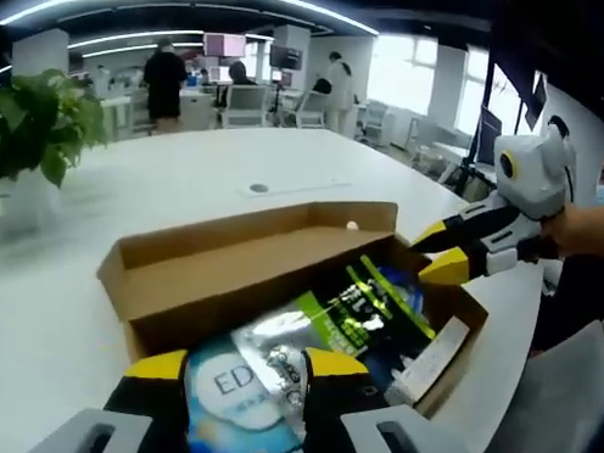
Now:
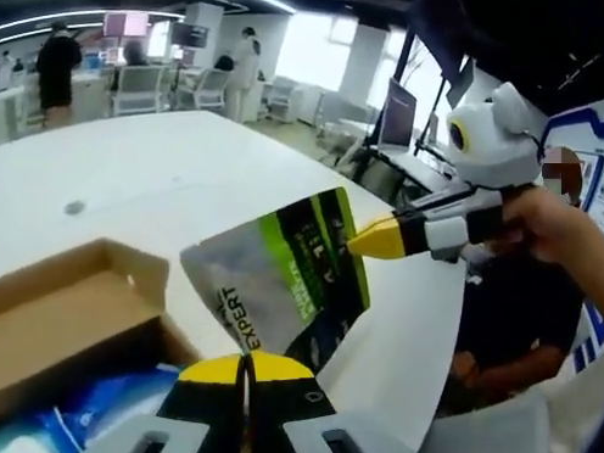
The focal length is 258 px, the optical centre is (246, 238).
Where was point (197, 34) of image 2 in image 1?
[293, 57]
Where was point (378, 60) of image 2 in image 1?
[461, 82]
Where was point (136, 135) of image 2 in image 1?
[281, 144]
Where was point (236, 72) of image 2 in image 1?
[333, 95]
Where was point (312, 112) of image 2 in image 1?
[404, 136]
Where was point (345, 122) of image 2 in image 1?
[438, 145]
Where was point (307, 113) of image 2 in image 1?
[399, 137]
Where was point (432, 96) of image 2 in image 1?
[514, 118]
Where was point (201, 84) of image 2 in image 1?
[302, 106]
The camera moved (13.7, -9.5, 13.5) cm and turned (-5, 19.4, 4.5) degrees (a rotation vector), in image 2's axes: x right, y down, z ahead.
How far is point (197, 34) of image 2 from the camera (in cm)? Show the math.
Match in image 1: (293, 57)
Lens distortion: too large to triangulate
Estimated depth ≈ 277.3 cm
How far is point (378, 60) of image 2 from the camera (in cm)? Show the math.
Match in image 1: (461, 82)
Lens distortion: too large to triangulate
Estimated depth ≈ 331.8 cm
